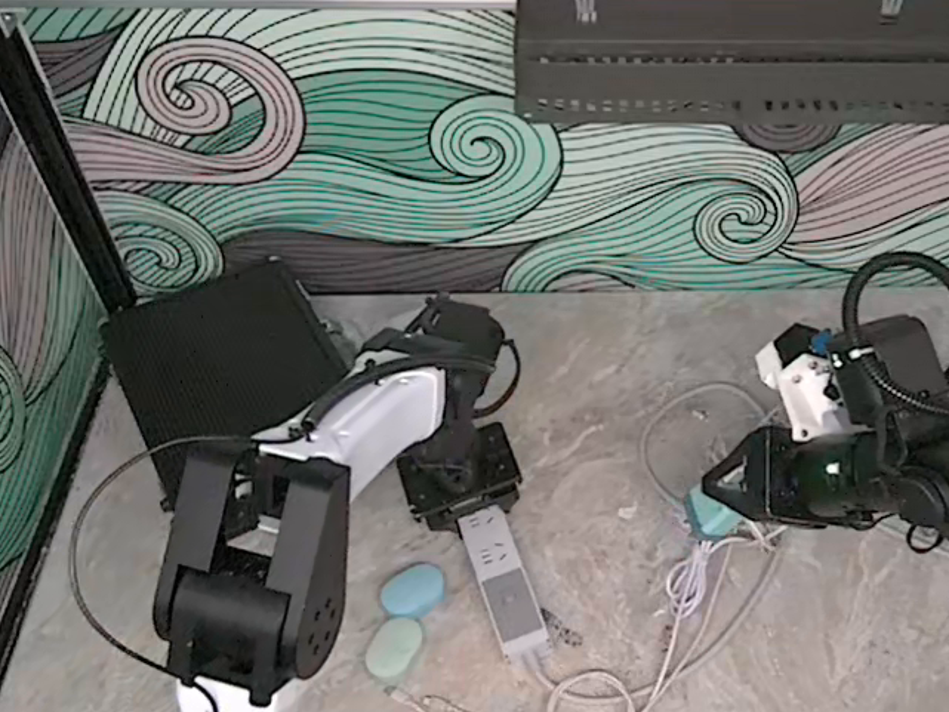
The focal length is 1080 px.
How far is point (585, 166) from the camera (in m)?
1.146
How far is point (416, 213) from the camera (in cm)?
120.0
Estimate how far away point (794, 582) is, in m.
1.006
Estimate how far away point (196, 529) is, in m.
0.610
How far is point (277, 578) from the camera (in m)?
0.600
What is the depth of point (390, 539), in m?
1.029
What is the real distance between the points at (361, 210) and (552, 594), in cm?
49.1
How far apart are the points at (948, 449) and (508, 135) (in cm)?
64.9
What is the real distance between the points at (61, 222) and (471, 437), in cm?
57.1
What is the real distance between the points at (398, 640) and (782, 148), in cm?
63.4
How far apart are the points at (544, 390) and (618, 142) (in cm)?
27.2
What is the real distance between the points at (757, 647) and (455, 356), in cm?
39.4
